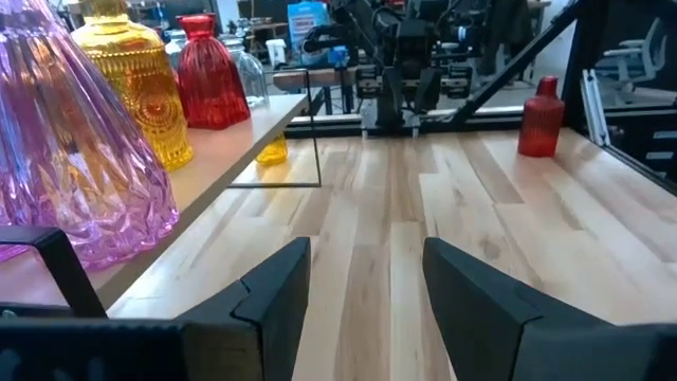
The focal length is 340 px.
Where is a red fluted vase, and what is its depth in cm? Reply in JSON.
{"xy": [544, 107], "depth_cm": 54.8}
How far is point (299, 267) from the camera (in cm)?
8.5
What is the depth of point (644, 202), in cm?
42.8
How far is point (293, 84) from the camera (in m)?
1.80
